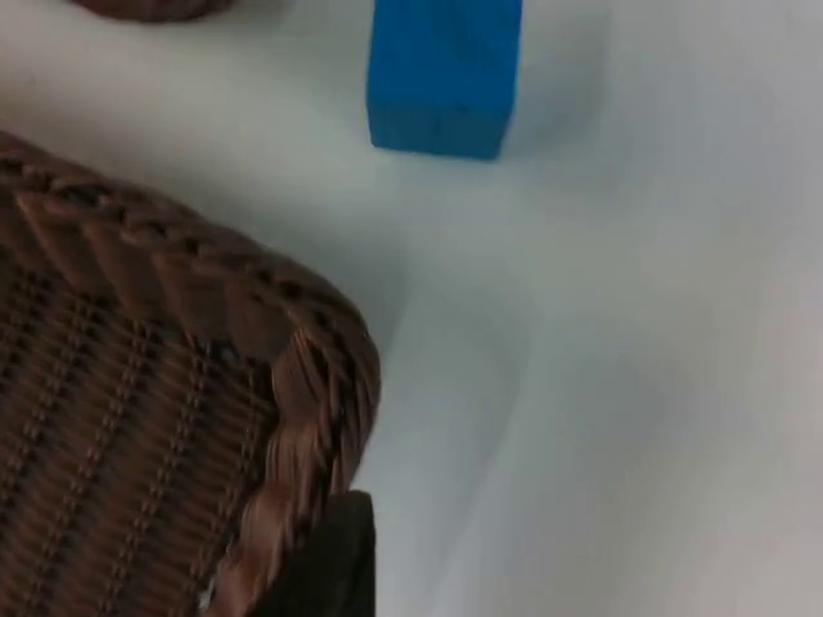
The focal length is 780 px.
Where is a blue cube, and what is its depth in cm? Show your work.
Pixel: (444, 54)
Opposite edges: (369, 69), (516, 80)
Span in the image = sqrt((516 - 369)^2 + (80 - 69)^2) = 147 px
True span ≈ 4.8 cm
Distance = focal length * true span / span in the image = 780 * 4.8 / 147 = 25.5 cm
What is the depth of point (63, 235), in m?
0.244
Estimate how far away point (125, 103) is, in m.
0.303
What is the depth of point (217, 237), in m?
0.236
